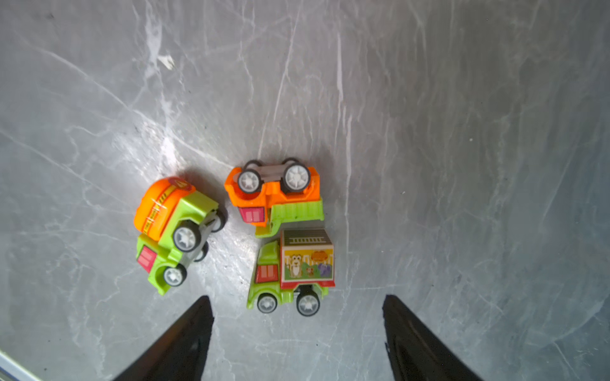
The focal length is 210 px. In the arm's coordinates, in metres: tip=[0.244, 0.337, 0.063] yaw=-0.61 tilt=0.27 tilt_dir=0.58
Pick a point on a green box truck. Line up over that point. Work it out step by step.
Green box truck: pixel (289, 273)
Going straight down, the gripper lands at: (295, 276)
Offset right in the picture ~ -0.003 m
Offset up in the picture ~ 0.002 m
Picture right, in the arm's axes = (cos(yaw), sin(yaw)) = (cos(-0.61), sin(-0.61)) = (0.820, -0.573)
Picture up, in the arm's axes = (-sin(yaw), cos(yaw)) = (0.573, 0.820)
Move = offset right * picture right + offset up * picture up = -0.003 * (0.820, -0.573) + 0.002 * (0.573, 0.820) = (-0.001, 0.003) m
New position = tip + move = (0.244, 0.337) + (-0.001, 0.003) = (0.243, 0.340) m
Length of the move = sqrt((-0.001)**2 + 0.003**2) = 0.003 m
Already lined up (within 0.02 m)? 0.003 < 0.02, so yes
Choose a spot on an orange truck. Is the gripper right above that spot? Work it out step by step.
Orange truck: pixel (274, 194)
Going straight down, the gripper lands at: (295, 276)
Offset right in the picture ~ -0.011 m
Offset up in the picture ~ 0.044 m
Picture right, in the arm's axes = (cos(yaw), sin(yaw)) = (cos(-0.61), sin(-0.61)) = (0.820, -0.573)
Picture up, in the arm's axes = (-sin(yaw), cos(yaw)) = (0.573, 0.820)
Move = offset right * picture right + offset up * picture up = -0.011 * (0.820, -0.573) + 0.044 * (0.573, 0.820) = (0.016, 0.042) m
New position = tip + move = (0.244, 0.337) + (0.016, 0.042) = (0.260, 0.379) m
Length of the move = sqrt(0.016**2 + 0.042**2) = 0.045 m
Lined up (within 0.02 m)? 0.045 >= 0.02, so no
